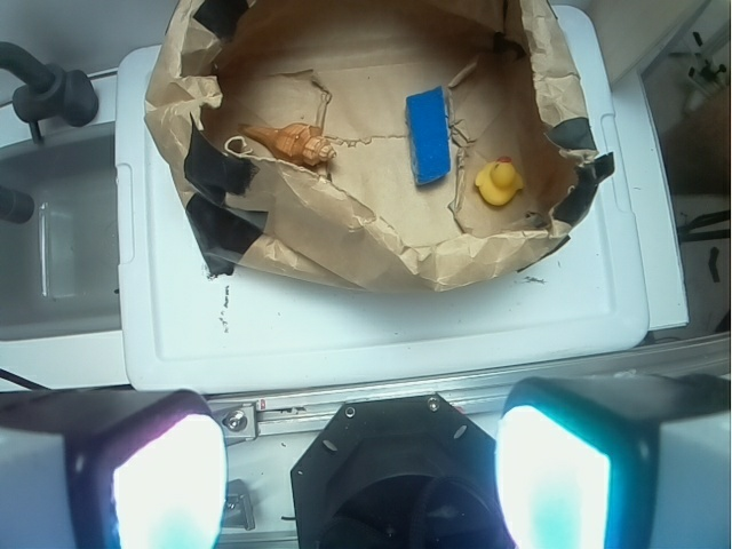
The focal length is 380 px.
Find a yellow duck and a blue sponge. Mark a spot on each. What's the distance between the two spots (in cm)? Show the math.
Yellow duck: pixel (499, 182), depth ≈ 26.9 cm
Blue sponge: pixel (426, 108), depth ≈ 27.4 cm
Offset in the image plane ≈ 7.6 cm
Depth offset = 27.4 − 26.9 = 0.5 cm
Distance = √(offset in the image plane² + depth offset²) = √(7.6² + 0.5²) = 7.6 cm
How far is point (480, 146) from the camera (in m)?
0.282
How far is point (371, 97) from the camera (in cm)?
29.3
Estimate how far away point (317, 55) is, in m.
0.295
